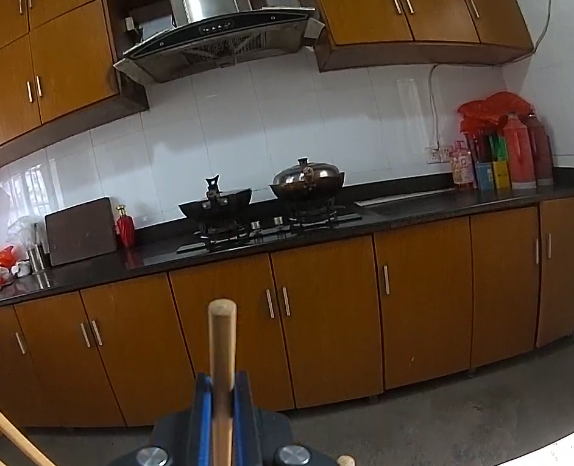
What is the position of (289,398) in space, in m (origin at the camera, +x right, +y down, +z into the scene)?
(0.026, 0.661, 1.413)

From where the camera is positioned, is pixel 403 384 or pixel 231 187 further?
pixel 231 187

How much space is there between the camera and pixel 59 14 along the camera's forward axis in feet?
4.306

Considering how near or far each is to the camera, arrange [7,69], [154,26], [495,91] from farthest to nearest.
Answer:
[495,91] → [154,26] → [7,69]

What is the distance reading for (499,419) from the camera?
1.155 m

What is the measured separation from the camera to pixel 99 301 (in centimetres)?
129.9

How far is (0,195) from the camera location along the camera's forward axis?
177.7cm

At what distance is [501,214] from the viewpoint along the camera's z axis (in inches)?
52.93

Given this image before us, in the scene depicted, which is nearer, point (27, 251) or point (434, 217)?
point (434, 217)

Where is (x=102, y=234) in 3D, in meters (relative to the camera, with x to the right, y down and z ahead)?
(-0.944, -0.015, 1.767)

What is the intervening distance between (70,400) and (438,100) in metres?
2.377

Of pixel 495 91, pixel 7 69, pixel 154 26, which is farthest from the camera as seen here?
pixel 495 91

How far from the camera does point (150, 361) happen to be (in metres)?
1.346

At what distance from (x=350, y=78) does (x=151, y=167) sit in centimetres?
111.5

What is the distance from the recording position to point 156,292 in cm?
130.9

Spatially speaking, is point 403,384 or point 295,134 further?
point 295,134

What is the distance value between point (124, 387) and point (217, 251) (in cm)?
71.4

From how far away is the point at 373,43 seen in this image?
143.9cm

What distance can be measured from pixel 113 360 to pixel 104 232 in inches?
28.49

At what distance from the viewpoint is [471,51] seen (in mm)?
1558

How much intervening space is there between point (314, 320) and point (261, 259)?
0.302 metres

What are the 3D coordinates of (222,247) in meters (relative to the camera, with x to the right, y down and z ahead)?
(-0.236, 0.052, 1.354)

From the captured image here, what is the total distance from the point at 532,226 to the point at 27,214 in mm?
2577
